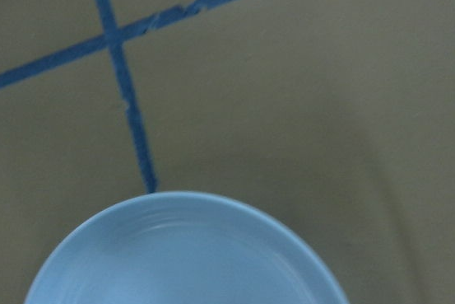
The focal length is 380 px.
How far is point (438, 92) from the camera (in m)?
0.216
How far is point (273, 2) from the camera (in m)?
0.231
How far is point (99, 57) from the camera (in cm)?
24.8
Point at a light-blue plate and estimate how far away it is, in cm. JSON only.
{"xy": [168, 270], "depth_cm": 23.1}
